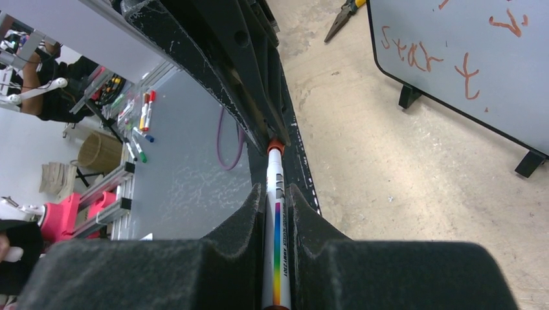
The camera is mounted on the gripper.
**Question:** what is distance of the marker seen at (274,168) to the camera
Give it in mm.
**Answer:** About 168 millimetres.

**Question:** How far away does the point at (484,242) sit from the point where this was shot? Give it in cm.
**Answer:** About 28.2 centimetres.

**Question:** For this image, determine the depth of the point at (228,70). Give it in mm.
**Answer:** About 178 millimetres.

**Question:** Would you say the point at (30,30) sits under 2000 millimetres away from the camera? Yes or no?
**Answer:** Yes.

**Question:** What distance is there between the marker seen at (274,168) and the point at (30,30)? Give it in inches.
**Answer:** About 46.9 inches.

